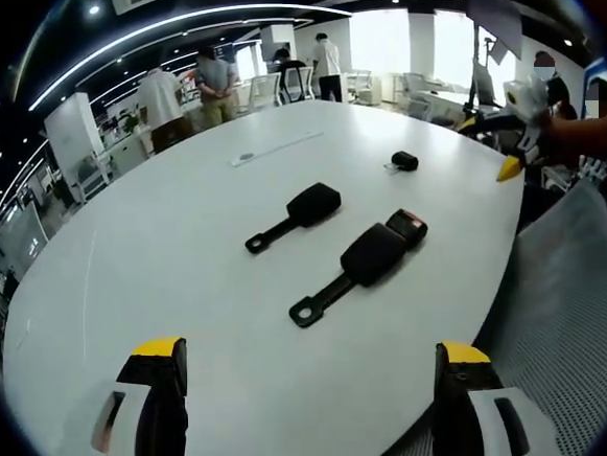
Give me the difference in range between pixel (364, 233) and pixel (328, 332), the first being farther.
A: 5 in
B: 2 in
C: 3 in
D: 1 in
B: 2 in
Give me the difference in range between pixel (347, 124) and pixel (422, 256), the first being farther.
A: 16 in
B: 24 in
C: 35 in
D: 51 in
A: 16 in
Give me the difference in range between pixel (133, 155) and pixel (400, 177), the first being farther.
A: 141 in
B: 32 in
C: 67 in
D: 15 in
C: 67 in
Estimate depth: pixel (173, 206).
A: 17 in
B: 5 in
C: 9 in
A: 17 in
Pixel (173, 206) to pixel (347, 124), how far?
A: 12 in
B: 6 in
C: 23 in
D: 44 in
C: 23 in
